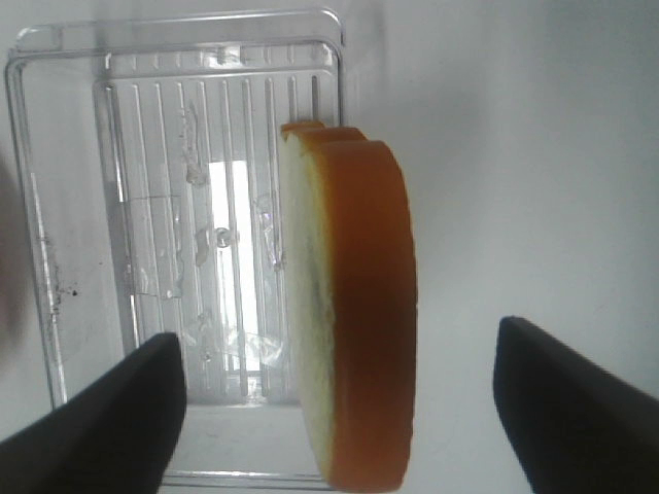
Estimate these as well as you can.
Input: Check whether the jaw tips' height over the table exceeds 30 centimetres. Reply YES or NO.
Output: NO
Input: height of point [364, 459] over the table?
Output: 13.2 centimetres
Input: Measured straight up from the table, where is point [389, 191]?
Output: 12.6 centimetres
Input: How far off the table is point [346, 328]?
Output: 13.5 centimetres
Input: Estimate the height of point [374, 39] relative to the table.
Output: 0.0 centimetres
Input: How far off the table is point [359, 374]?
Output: 13.6 centimetres
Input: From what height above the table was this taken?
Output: 24.6 centimetres
